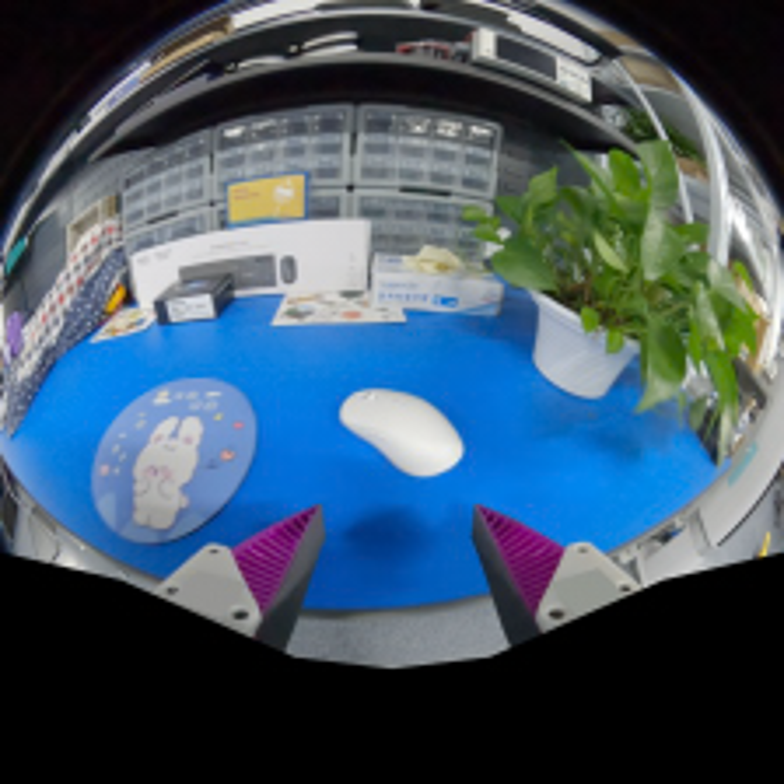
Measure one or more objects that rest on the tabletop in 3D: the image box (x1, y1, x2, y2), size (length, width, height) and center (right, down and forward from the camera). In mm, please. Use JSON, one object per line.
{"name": "white computer mouse", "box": [340, 388, 466, 476], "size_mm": [111, 57, 31], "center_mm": [8, 34, 269]}

